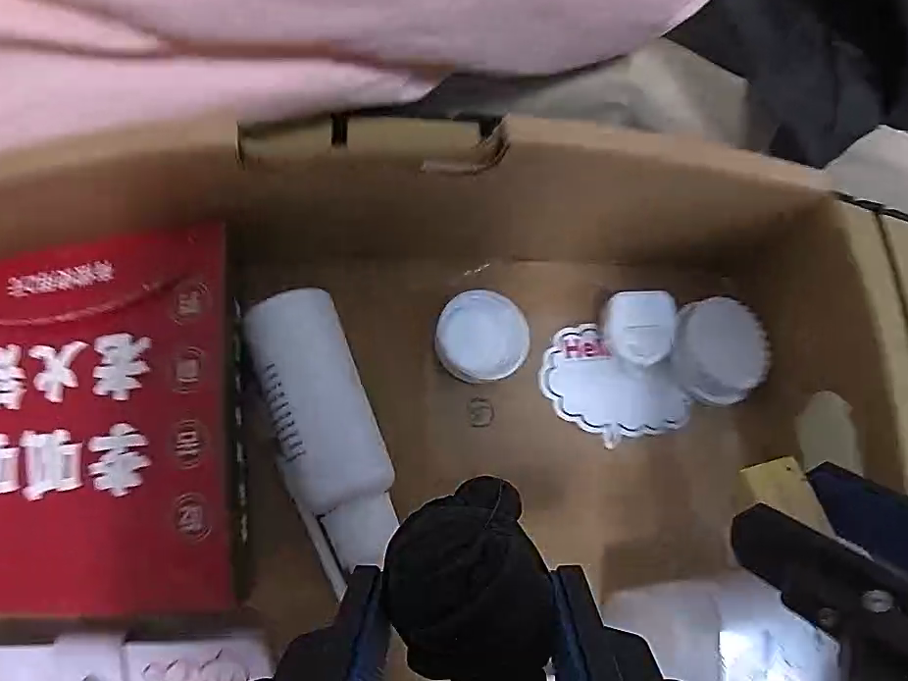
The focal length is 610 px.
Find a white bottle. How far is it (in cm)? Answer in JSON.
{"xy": [326, 430], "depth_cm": 15.6}
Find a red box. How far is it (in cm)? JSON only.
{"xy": [75, 456], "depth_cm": 13.2}
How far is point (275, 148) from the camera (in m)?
0.14
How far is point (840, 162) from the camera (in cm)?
26.4
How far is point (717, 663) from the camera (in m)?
0.15
